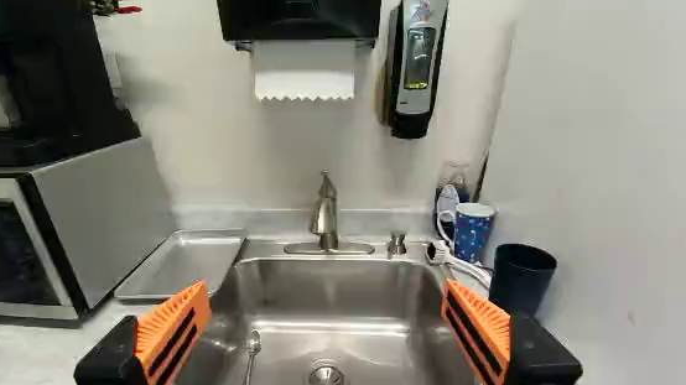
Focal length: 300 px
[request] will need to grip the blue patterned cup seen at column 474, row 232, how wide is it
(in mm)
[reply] about 83 mm
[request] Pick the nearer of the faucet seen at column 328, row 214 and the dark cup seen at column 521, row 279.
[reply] the dark cup
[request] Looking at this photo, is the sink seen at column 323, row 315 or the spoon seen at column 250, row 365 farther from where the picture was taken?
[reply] the sink
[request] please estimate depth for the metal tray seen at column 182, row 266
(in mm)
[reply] about 786 mm
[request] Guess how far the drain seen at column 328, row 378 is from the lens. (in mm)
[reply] about 736 mm
